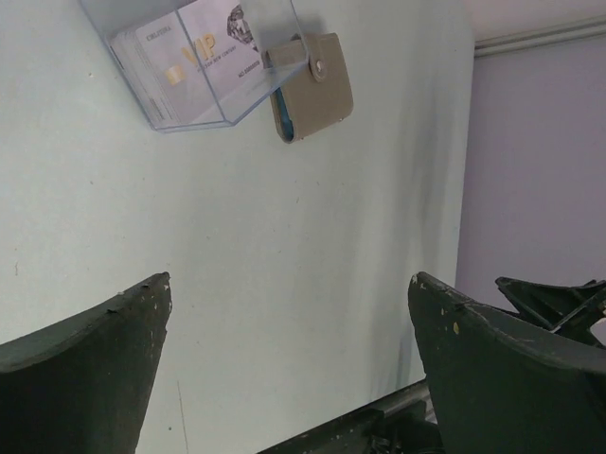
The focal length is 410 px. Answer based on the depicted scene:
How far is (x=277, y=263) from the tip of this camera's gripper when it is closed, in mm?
195

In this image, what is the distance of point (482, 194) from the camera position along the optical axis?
0.881 metres

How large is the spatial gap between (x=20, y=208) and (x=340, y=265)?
30.7cm

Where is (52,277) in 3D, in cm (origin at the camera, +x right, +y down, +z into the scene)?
(-12.2, 2.5, 19.5)

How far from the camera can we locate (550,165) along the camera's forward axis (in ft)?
2.684

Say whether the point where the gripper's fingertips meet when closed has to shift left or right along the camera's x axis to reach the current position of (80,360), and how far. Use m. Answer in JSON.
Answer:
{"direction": "left", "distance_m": 0.041}

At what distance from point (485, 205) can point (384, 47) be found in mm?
508

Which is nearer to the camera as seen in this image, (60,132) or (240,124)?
(60,132)

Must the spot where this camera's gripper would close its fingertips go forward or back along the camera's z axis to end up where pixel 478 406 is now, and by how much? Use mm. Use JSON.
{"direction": "back", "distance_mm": 56}

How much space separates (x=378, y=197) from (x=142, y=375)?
415 millimetres

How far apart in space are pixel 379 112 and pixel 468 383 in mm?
433

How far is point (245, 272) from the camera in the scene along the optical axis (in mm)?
310

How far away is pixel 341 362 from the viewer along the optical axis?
0.447 m

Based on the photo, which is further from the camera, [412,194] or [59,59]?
[412,194]

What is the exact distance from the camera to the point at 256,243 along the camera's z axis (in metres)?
0.318

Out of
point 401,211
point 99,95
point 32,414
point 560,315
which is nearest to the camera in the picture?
point 32,414

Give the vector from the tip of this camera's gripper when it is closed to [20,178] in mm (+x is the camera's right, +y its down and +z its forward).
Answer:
(-123, -41, 31)

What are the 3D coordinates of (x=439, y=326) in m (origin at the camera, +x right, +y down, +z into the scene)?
(0.039, 0.029, 0.118)

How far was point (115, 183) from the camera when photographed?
21.9 cm

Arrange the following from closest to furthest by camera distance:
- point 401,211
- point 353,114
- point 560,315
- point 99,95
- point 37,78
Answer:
point 37,78 → point 99,95 → point 353,114 → point 560,315 → point 401,211

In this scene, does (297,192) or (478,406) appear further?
(297,192)

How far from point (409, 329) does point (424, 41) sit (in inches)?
16.98

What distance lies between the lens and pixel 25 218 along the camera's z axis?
0.183 metres

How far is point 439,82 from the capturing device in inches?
26.65

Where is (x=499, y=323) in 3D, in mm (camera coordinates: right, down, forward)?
(45, 22, 94)

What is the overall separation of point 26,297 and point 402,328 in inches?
20.09

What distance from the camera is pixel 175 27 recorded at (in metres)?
0.214
